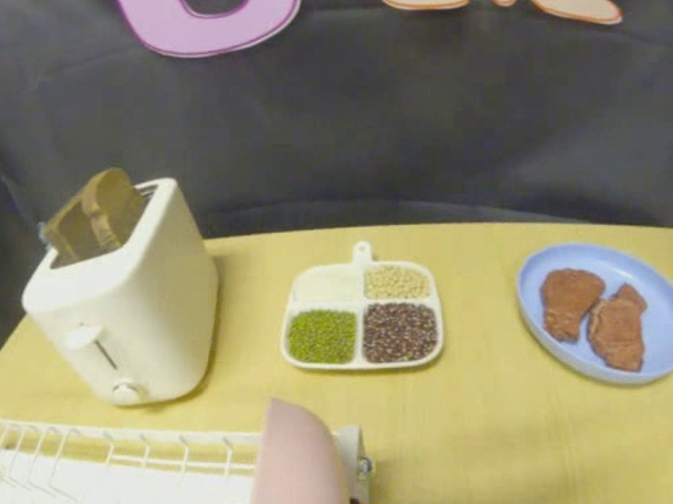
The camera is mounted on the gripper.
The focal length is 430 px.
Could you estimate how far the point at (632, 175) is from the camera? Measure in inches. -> approximately 21.8 in
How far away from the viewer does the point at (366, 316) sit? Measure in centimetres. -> approximately 42.4 cm
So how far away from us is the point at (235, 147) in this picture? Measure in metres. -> approximately 0.617 m
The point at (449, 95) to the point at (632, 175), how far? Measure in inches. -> approximately 12.3 in
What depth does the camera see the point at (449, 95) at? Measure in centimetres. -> approximately 54.7 cm
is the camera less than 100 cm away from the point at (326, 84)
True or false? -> true
